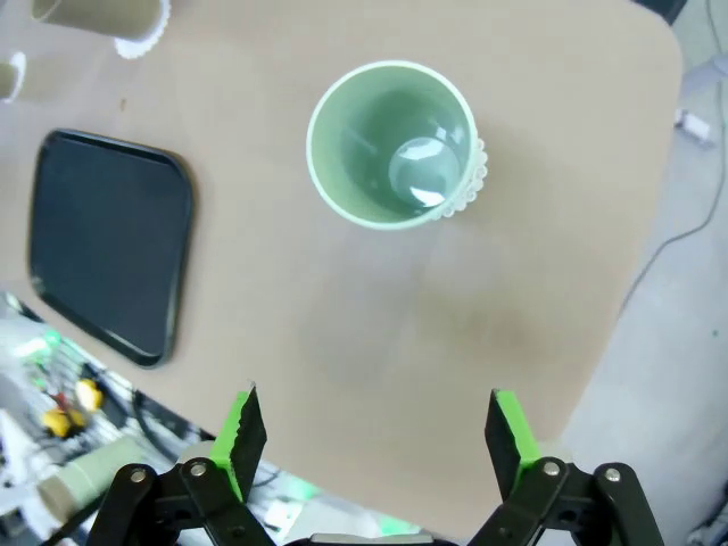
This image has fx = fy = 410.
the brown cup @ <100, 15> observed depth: 30.9cm
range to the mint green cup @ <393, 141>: 33.3cm
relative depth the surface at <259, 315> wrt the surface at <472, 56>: 9.8cm
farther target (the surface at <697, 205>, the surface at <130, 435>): the surface at <697, 205>
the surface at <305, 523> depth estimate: 56.6cm
